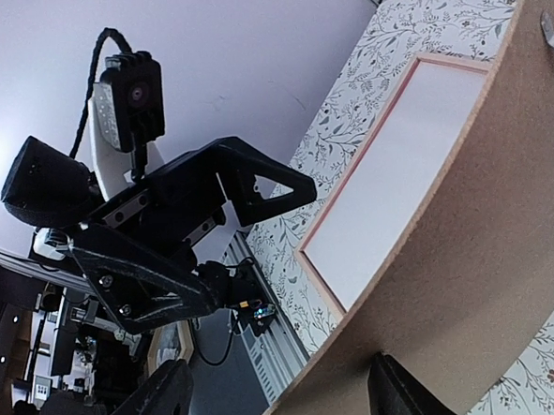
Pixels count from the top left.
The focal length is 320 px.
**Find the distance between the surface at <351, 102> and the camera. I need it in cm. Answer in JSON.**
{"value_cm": 62.5}

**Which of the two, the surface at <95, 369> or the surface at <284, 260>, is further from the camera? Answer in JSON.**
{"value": "surface at <95, 369>"}

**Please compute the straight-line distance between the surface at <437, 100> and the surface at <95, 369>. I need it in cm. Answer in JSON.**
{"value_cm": 406.6}

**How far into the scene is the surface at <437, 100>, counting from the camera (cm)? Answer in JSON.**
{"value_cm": 43.6}

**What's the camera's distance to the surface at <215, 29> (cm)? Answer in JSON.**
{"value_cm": 61.3}

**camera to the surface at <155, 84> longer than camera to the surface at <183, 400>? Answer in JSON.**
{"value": true}

